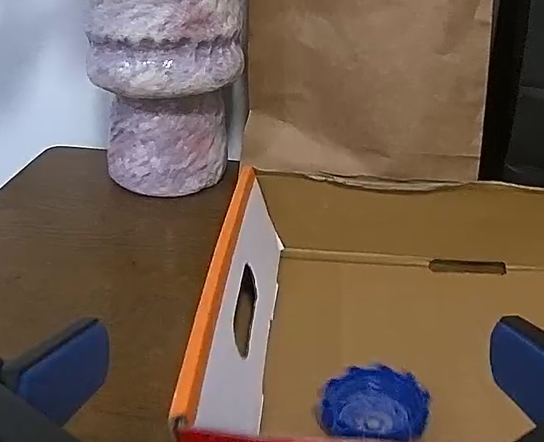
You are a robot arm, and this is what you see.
Operator: How far into the scene is the point at [404, 222], counting from the camera (millimeters)?
Robot: 425 mm, roughly.
Operator: What's the z-distance of the point at [27, 328] from the camera (millimeters)?
Robot: That's 364 mm.
Operator: Please determine whether the point at [398, 2] is closer to the camera than the point at [344, 396].
Robot: nope
Operator: Please estimate how far the point at [350, 298] lies from the point at [523, 111]. I need it in millimeters.
Robot: About 199 mm, straight-line.
Operator: What's the camera depth reading for the point at [523, 111] (millimeters)?
Robot: Roughly 431 mm.
Operator: What is the Euclidean distance between the point at [27, 328] and the point at [398, 2] (millimeters)?
Robot: Just about 371 mm.
